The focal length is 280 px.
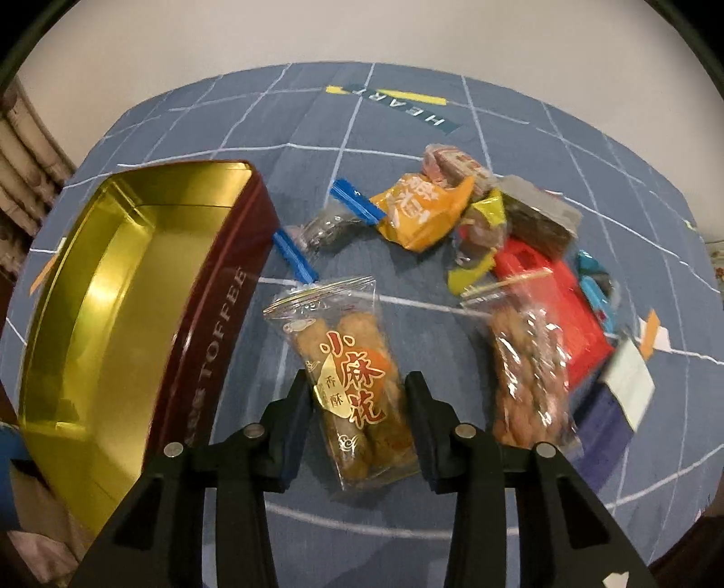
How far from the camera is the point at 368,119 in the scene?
0.221 meters

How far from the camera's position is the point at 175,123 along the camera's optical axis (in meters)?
0.248

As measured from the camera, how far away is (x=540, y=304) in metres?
0.125

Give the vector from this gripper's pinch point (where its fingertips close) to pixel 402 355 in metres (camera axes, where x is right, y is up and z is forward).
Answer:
(0.022, 0.010, 0.012)

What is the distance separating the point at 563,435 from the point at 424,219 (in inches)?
5.44

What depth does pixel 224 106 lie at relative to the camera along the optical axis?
25.0 centimetres

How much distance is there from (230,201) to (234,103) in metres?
0.206

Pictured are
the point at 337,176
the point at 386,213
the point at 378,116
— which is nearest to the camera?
the point at 386,213

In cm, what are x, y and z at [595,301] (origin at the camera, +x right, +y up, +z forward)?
(14.7, 0.4, 12.9)

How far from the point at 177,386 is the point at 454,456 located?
110mm

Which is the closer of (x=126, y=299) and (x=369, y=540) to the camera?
(x=369, y=540)

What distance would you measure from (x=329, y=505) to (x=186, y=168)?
0.217 m

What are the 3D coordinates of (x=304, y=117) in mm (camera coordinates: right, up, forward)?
(-55, 187, 224)

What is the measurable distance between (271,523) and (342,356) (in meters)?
0.102

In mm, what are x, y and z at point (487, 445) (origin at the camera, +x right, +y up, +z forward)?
(37, -41, 69)

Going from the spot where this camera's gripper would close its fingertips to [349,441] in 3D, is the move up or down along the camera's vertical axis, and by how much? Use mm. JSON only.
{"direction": "down", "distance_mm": 19}

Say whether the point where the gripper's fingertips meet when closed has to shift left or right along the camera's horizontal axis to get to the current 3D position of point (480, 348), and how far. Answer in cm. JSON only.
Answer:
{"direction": "right", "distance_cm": 6.6}

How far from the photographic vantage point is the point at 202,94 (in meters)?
0.276

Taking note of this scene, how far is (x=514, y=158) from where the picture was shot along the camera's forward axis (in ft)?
0.667

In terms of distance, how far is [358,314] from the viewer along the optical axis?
0.400ft

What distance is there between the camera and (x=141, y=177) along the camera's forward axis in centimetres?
14.9

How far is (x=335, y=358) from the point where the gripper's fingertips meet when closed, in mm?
25

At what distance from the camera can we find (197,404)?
0.113 metres

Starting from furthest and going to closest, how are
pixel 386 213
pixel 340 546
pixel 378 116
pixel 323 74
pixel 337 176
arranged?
pixel 323 74 → pixel 378 116 → pixel 337 176 → pixel 386 213 → pixel 340 546

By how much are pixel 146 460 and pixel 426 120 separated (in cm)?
32.3

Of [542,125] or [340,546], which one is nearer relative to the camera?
[340,546]

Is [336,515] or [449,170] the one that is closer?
[336,515]
